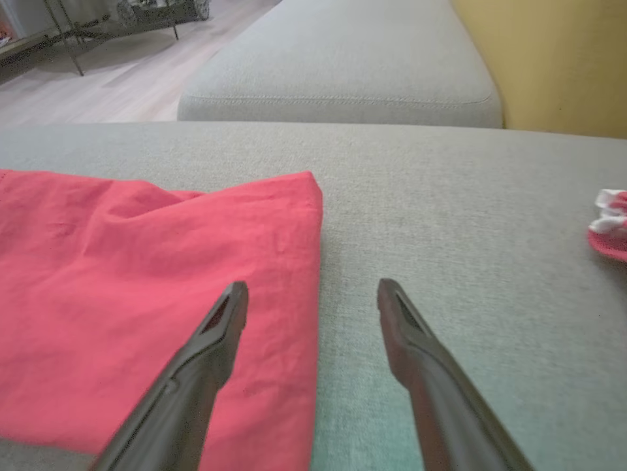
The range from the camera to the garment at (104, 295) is 14.4 cm.
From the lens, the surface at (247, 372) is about 12.1 cm away.
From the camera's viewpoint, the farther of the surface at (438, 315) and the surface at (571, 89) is the surface at (571, 89).
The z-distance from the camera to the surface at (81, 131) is 38.6 cm.
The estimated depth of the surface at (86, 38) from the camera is 233.8 cm.
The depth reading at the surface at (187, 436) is 6.0 cm.
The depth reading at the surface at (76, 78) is 175.5 cm.
